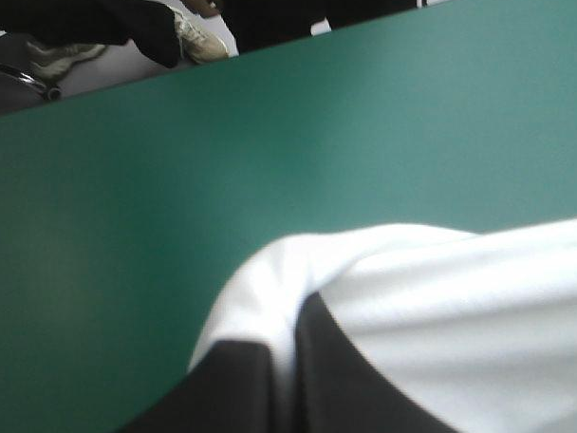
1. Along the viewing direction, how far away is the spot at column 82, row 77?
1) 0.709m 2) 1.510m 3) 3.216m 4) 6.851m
2)
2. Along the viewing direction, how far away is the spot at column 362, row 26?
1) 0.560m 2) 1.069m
1)
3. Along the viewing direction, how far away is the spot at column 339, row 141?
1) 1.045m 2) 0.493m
2)
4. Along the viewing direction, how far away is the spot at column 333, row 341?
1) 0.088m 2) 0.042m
1)
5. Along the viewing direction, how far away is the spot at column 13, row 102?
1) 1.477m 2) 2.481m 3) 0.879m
1)
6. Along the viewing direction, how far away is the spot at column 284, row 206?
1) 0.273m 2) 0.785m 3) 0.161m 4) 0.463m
4)
